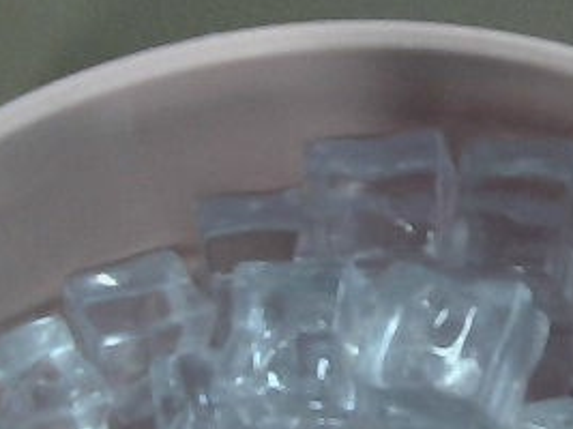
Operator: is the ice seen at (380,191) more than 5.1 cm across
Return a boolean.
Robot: false
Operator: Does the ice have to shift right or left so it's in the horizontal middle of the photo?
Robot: left
